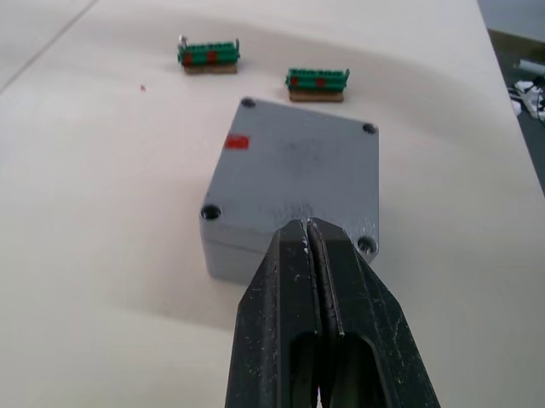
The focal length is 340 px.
Operator: Please estimate how far pixel 15,80 lies from the lid located at 299,169. Round it.
Robot: Straight line: 20 centimeters.
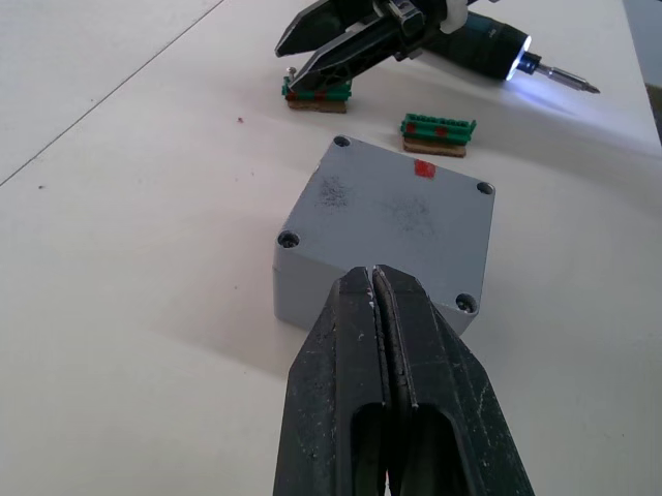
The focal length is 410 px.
Operator: Please estimate how far the lid located at 410,207 lies from the electric screwdriver located at 486,48. Round it.
Robot: Straight line: 21 centimeters.
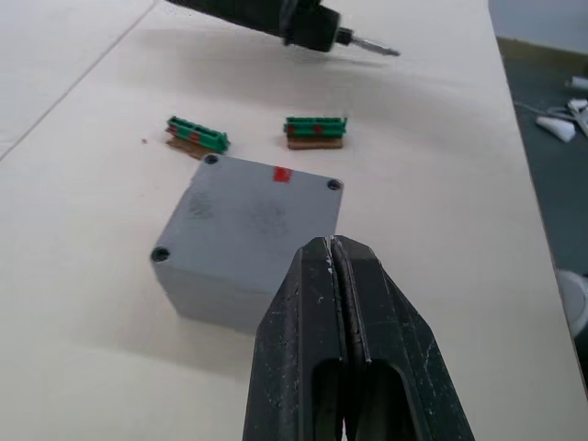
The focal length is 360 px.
Operator: Please estimate how far the lid located at 267,197 lies from pixel 219,211. Round it.
Robot: Straight line: 2 centimeters.
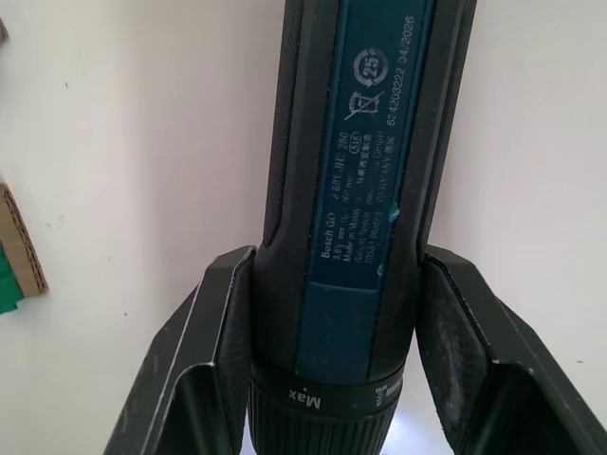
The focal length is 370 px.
Operator: Please estimate how far the barrel located at 355,190 lies from pixel 268,331. Round it.
Robot: Straight line: 4 centimeters.
